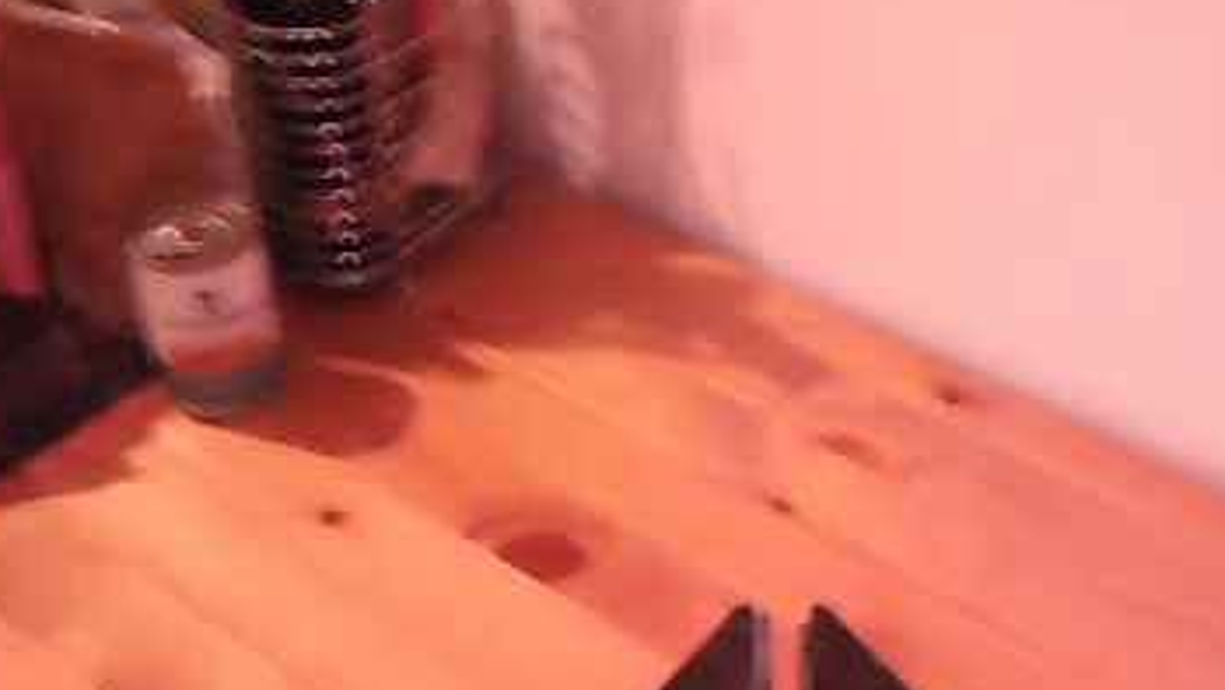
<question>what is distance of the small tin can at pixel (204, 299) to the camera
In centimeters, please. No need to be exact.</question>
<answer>67 cm</answer>
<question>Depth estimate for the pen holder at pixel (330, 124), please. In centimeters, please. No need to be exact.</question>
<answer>72 cm</answer>
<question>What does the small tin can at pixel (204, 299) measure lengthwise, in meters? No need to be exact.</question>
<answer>0.09 m</answer>
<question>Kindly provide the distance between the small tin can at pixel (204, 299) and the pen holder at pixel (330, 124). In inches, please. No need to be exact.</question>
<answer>4 in</answer>
